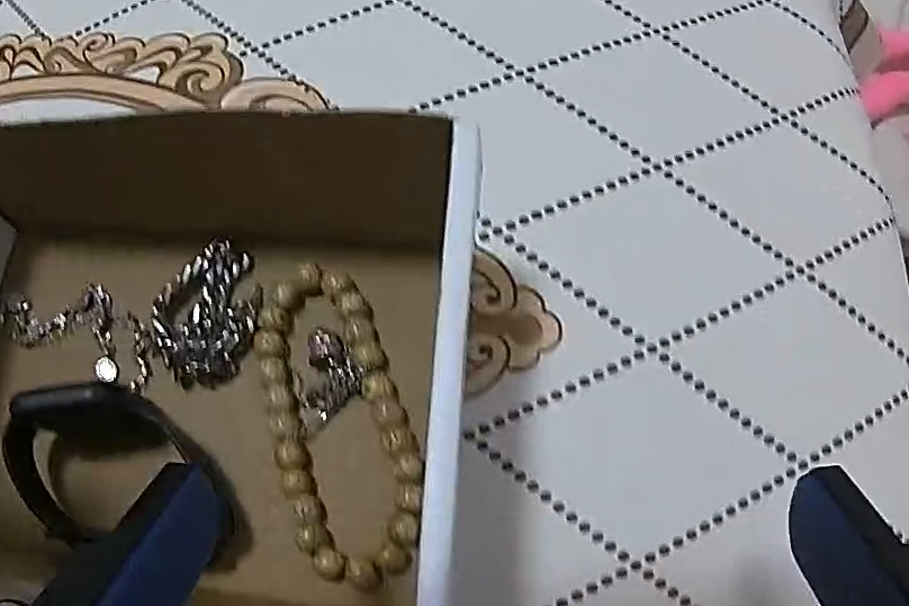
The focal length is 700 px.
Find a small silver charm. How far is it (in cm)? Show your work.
Location: (340, 379)
Endpoints: (324, 426), (338, 337)
Size in the image = √((338 - 324)² + (426 - 337)²) = 90 px
Actual size ≈ 2.8 cm
Distance from the camera = focal length × actual size / size in the image = 700 × 2.8 / 90 = 21.8 cm
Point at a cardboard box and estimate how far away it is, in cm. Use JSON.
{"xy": [41, 211], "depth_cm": 20.4}
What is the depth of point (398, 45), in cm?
26.4
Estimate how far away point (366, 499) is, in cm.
19.5
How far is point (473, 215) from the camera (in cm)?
15.4
